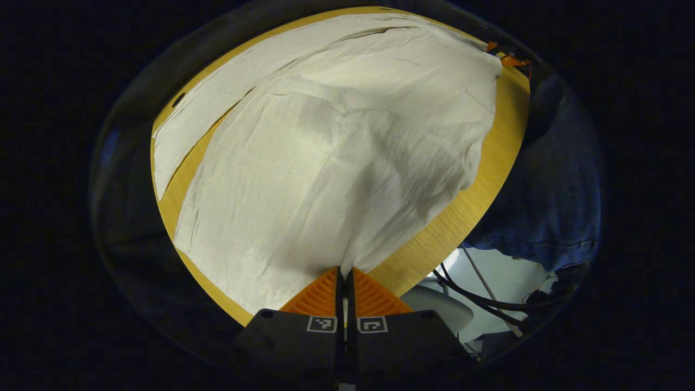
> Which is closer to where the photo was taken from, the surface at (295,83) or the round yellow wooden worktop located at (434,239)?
The round yellow wooden worktop located at (434,239), it seems.
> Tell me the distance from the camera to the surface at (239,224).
Its depth is about 14.2 cm.
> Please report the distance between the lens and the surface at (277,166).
Approximately 14.2 cm.
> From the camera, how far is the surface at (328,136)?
Its depth is about 14.0 cm.
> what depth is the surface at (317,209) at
13.7 cm from the camera.
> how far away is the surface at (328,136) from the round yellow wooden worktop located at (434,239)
Straight line: 13.4 cm.
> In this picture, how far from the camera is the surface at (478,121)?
The depth is 12.3 cm.
